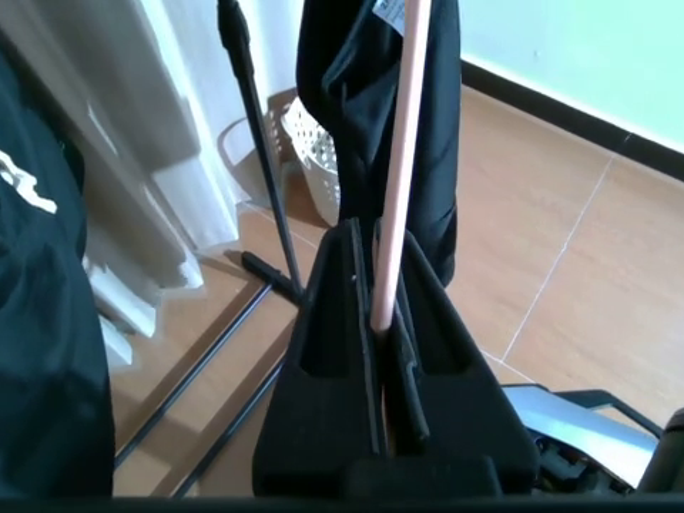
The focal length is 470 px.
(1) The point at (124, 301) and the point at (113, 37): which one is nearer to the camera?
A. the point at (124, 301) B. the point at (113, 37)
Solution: B.
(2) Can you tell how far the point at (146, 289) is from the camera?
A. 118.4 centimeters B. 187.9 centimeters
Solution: A.
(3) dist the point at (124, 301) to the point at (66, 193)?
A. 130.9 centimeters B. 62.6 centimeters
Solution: B.
